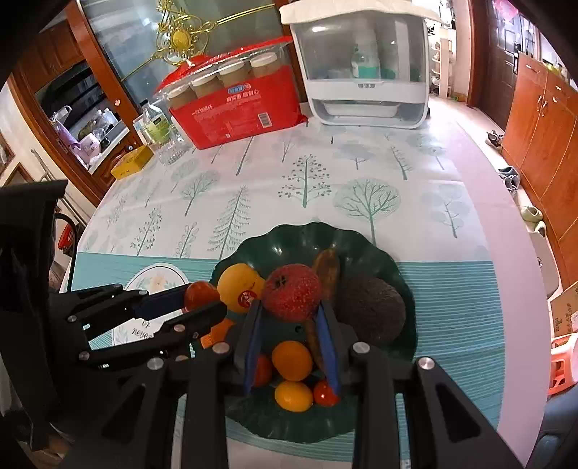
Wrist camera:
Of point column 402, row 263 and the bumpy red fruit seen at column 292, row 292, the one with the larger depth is point column 402, row 263.
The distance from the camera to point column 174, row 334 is 10 centimeters.
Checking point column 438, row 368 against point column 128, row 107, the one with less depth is point column 438, row 368.
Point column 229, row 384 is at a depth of 7 centimeters.
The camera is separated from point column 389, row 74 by 28 centimeters.
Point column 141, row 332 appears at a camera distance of 27 centimeters.
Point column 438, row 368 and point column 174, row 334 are 13 centimeters apart.
